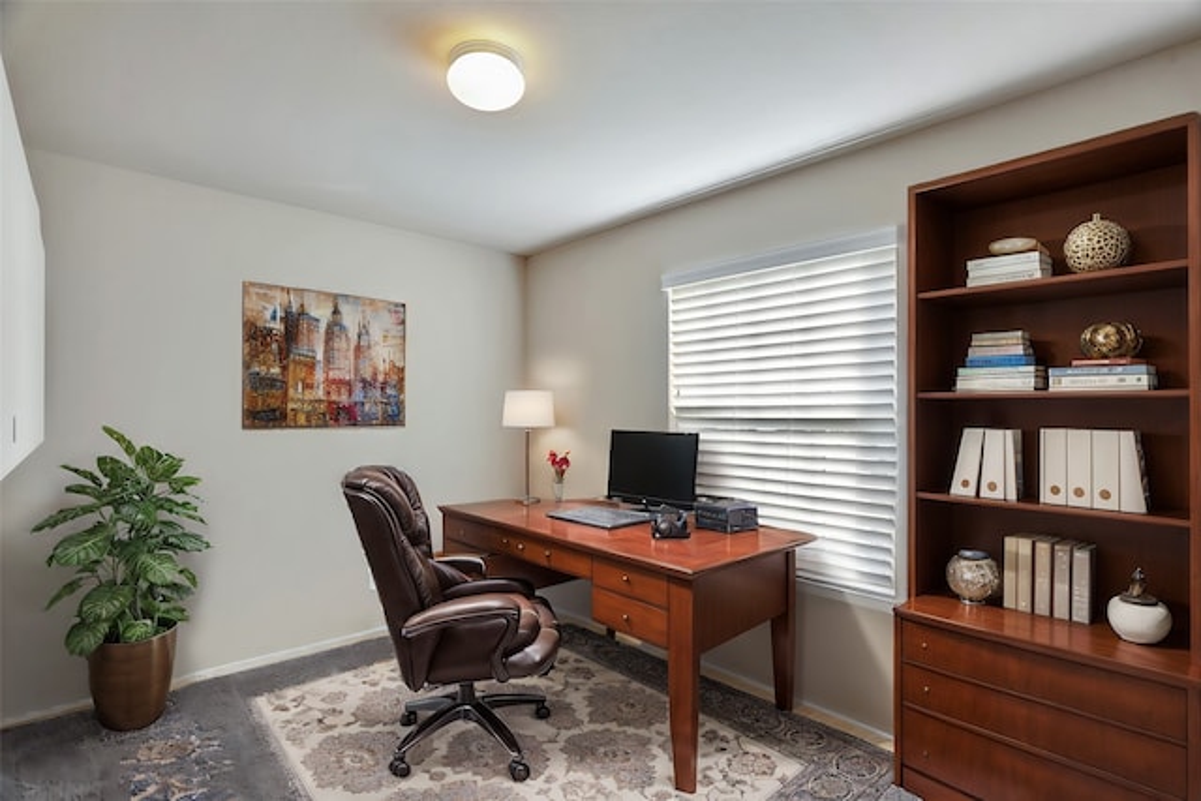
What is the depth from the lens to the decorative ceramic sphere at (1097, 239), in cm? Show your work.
Opposite edges: (1063, 243), (1131, 243)
Actual size across the view ~ 20.6 cm
Size in pixels = 1131 - 1063 = 68 px
Focal length ~ 610 px
Depth = focal length * actual size / size in pixels = 610 * 20.6 / 68 = 184.8 cm
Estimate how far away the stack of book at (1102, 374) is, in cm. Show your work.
Opposite edges: (1047, 374), (1158, 375)
Actual size across the view ~ 32.8 cm
Size in pixels = sqrt((1158 - 1047)**2 + (375 - 374)**2) = 111 px
Depth = focal length * actual size / size in pixels = 610 * 32.8 / 111 = 180.3 cm
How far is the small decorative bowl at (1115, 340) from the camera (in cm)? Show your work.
Opposite edges: (1080, 342), (1143, 338)
Actual size across the view ~ 19.0 cm
Size in pixels = sqrt((1143 - 1080)**2 + (342 - 338)**2) = 63 px
Depth = focal length * actual size / size in pixels = 610 * 19.0 / 63 = 184.0 cm
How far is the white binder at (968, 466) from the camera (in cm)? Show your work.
Opposite edges: (973, 427), (961, 497)
Actual size across the view ~ 24.6 cm
Size in pixels = sqrt((973 - 961)**2 + (497 - 427)**2) = 71 px
Depth = focal length * actual size / size in pixels = 610 * 24.6 / 71 = 211.4 cm
